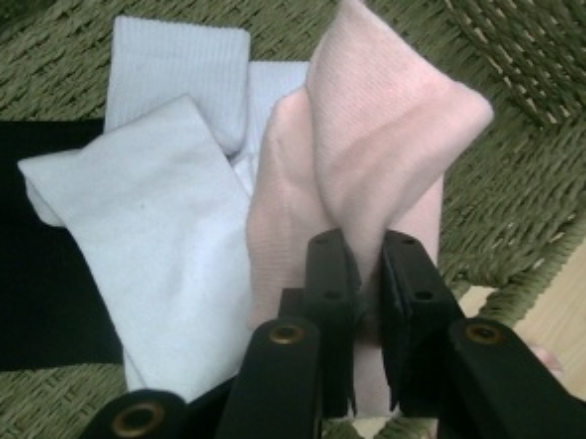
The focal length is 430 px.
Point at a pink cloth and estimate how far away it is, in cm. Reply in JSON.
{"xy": [368, 134], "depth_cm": 11.1}
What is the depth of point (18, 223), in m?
0.201
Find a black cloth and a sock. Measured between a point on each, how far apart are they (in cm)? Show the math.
Black cloth: at (2, 310), depth: about 19.4 cm
Sock: at (175, 58), depth: about 22.4 cm
Difference across the image: about 14.4 cm
Depth difference = 22.4 - 19.4 = 3.0 cm
Distance = sqrt(difference across the image^2 + depth difference^2) = sqrt(14.4^2 + 3.0^2) = 14.7 cm
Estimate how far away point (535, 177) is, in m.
0.231
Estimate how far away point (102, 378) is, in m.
0.215
